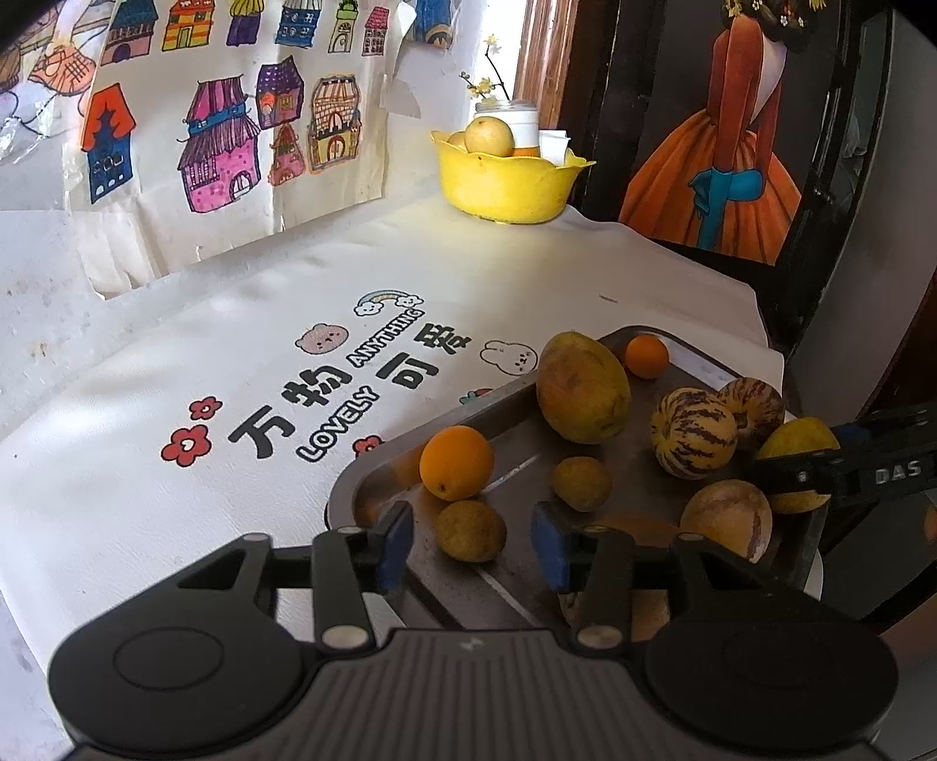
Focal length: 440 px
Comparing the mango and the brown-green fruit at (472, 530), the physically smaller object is the brown-green fruit.
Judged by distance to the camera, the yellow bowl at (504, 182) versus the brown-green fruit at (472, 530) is farther.
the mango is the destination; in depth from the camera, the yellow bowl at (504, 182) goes closer
